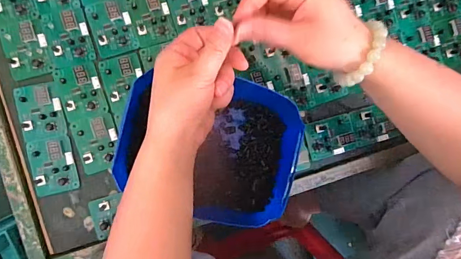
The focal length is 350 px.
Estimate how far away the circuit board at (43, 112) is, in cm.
44.3
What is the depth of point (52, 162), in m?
0.439
